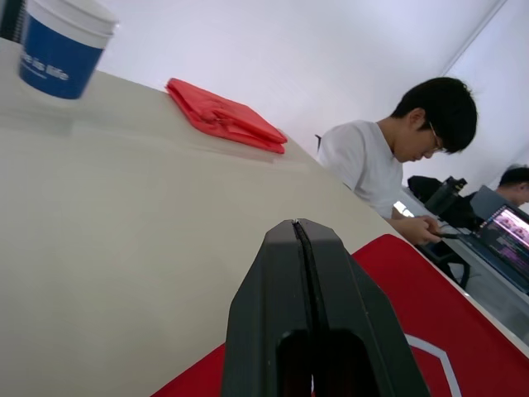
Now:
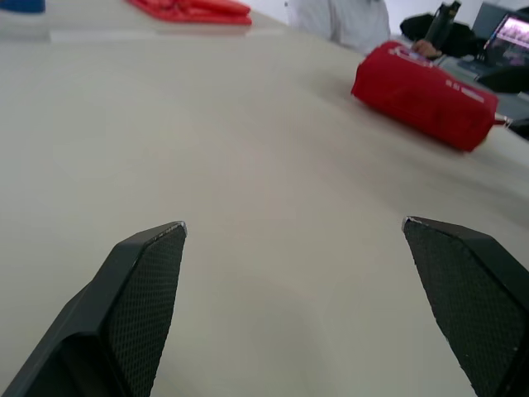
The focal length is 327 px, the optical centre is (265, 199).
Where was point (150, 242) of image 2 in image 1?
on the gripper
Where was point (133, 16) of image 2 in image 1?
[172, 120]
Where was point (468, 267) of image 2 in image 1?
on the gripper
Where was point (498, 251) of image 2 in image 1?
on the gripper
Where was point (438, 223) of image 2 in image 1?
on the gripper
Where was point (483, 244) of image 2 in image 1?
on the gripper
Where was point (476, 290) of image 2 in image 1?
on the gripper
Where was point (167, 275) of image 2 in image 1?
on the gripper
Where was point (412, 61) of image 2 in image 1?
hidden
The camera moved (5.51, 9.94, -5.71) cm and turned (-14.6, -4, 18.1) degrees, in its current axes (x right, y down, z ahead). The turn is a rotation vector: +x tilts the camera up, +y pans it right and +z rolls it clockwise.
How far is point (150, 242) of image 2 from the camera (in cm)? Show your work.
In image 1: it moves with the camera, so can't triangulate
Estimated depth ≈ 7.8 cm
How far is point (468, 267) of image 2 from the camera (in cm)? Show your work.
In image 1: it moves with the camera, so can't triangulate
Estimated depth ≈ 7.1 cm
